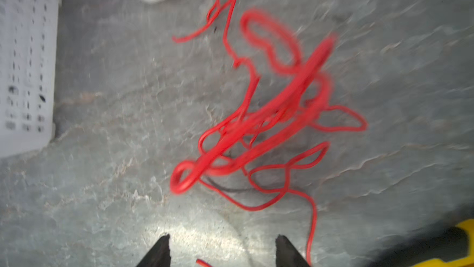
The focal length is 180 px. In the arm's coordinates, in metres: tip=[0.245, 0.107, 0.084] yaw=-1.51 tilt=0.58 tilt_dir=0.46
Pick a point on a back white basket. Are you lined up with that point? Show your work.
Back white basket: pixel (9, 17)
Going straight down, the gripper lands at: (240, 206)
Error right in the image ~ -0.204 m
Error up in the image ~ 0.163 m
Image right, in the arm's axes = (cos(yaw), sin(yaw)) = (cos(-1.51), sin(-1.51)) = (0.061, -0.998)
Image up, in the arm's axes = (-sin(yaw), cos(yaw)) = (0.998, 0.061)
Move = error right * image right + error up * image up = -0.204 * (0.061, -0.998) + 0.163 * (0.998, 0.061) = (0.150, 0.214) m
Target = tip + move = (0.245, 0.107) + (0.150, 0.214) = (0.395, 0.321) m
Distance to move = sqrt(0.150**2 + 0.214**2) = 0.261 m
Lined up (within 0.02 m)? 0.261 >= 0.02, so no
